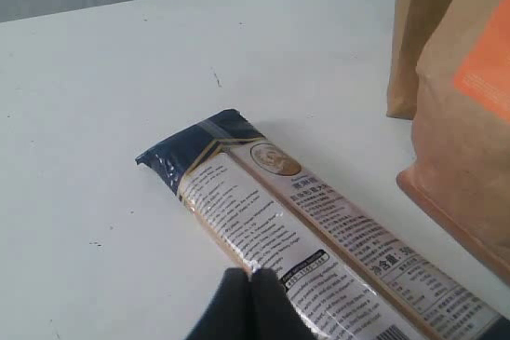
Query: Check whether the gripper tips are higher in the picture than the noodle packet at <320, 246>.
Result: No.
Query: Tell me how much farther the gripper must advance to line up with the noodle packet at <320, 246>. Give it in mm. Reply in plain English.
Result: Measured along the approach axis, the fingertips are short of the noodle packet at <320, 246> by 138 millimetres.
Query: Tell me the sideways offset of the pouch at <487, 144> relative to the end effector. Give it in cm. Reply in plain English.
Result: Centering the tool tip on the pouch at <487, 144> calls for a sideways translation of 12.9 centimetres right.
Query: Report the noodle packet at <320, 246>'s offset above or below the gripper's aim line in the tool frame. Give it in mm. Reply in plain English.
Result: In the tool frame, the vertical correction needed to align with the noodle packet at <320, 246> is 59 millimetres down.
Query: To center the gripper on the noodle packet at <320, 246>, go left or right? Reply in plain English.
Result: Compared with the jaws, the noodle packet at <320, 246> is off to the right.
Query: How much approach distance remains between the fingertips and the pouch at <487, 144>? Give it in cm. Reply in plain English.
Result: Along the tool axis, the pouch at <487, 144> sits beyond the tool tip by 13.8 centimetres.
